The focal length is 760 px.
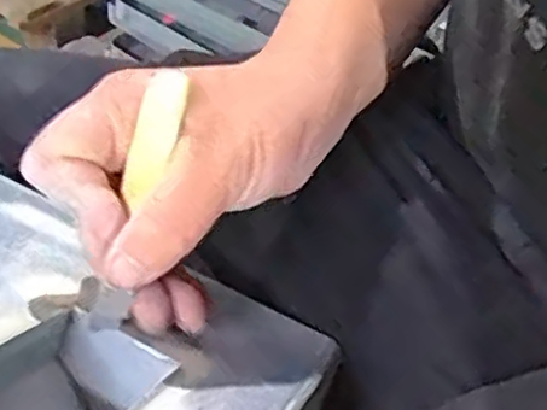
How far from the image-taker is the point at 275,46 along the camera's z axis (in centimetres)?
33.4

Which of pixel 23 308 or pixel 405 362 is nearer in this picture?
pixel 23 308

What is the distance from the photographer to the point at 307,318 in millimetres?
365

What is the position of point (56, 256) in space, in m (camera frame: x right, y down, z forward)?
(-0.097, 0.022, 0.336)

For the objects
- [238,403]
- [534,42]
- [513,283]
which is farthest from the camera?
[513,283]

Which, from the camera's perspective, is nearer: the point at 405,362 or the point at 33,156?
the point at 33,156

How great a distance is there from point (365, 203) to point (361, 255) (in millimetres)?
25

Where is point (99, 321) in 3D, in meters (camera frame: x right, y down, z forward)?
(-0.068, 0.045, 0.300)

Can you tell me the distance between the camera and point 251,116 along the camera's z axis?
0.294m

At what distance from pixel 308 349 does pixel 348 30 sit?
14.0 centimetres

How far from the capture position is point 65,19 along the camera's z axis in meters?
1.136

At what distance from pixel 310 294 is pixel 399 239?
0.049 metres

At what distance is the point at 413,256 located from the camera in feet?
1.159

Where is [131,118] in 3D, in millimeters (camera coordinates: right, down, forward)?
(-56, -34, 293)

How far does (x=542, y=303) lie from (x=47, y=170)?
7.53 inches

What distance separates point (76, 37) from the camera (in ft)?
3.668

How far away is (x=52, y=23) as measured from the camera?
1129 mm

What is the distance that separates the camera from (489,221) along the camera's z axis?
0.319 metres

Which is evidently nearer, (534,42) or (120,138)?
(534,42)

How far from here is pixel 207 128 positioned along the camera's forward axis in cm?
28.7

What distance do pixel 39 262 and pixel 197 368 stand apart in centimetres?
8.7

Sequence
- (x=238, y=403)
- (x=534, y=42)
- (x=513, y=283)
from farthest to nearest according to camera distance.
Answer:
(x=513, y=283), (x=238, y=403), (x=534, y=42)

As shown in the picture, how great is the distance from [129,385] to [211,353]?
3.5 cm
